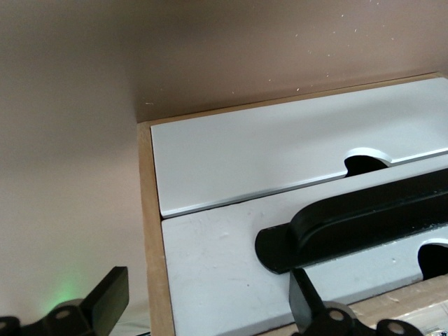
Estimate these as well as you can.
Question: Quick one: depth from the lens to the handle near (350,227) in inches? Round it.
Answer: About 6 in.

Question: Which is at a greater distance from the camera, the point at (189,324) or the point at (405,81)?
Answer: The point at (405,81).

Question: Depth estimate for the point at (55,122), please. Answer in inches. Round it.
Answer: About 9 in.

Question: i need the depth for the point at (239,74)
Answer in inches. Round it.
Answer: About 10 in.

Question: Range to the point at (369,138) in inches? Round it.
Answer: About 9 in.

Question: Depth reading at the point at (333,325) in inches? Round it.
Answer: About 4 in.

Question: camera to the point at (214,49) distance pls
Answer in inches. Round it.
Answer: About 9 in.

